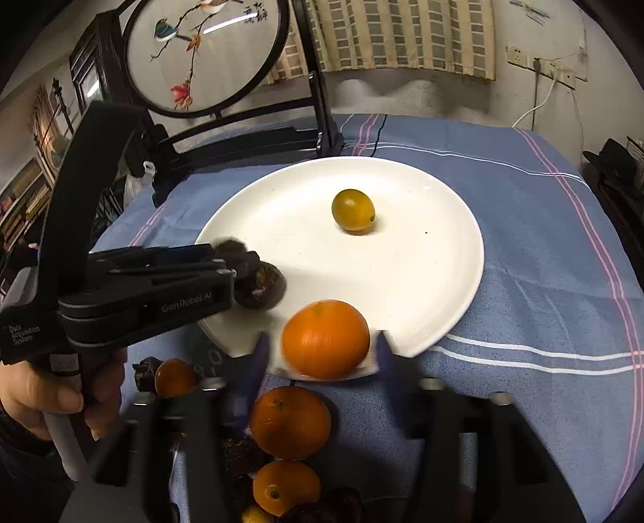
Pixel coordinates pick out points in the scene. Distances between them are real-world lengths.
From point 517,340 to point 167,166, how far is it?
594 millimetres

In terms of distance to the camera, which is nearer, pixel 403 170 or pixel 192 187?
pixel 403 170

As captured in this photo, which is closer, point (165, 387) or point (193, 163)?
point (165, 387)

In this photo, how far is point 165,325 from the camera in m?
0.085

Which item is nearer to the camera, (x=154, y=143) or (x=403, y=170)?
(x=403, y=170)

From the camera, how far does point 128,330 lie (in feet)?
0.228

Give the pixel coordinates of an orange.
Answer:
(325,339)

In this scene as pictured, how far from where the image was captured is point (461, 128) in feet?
1.222

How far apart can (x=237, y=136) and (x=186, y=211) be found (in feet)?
0.481

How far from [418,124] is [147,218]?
1.795ft

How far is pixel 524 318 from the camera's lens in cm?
14.5

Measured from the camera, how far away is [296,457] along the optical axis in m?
0.104

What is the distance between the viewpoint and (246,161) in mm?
403

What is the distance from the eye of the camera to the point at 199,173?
0.419m

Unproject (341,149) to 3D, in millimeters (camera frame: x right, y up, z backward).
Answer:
(28, 198, -358)

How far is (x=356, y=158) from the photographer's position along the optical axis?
0.884 feet

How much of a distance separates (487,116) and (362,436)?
42.60 inches

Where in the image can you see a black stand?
(201,56)

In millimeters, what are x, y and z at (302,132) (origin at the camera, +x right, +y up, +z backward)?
(-31, 205, -318)
